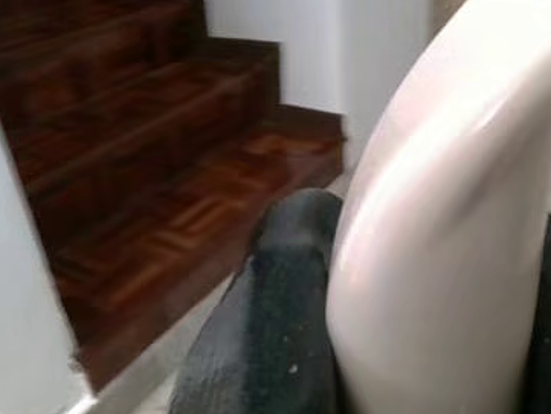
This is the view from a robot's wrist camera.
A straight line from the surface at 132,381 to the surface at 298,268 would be 1.023m long.
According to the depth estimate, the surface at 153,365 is 1.061m from the camera.
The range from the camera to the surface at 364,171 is 0.060m.
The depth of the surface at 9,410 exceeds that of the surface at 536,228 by 0.811m.
